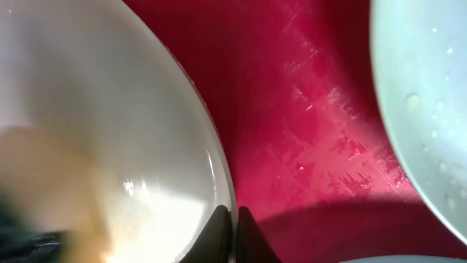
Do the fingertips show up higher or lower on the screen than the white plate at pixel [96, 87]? lower
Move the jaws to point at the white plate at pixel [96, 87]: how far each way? 5.7 centimetres to the left, 4.7 centimetres up
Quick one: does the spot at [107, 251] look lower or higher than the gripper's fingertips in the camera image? lower
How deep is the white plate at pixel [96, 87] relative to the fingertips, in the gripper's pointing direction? roughly 2.5 centimetres
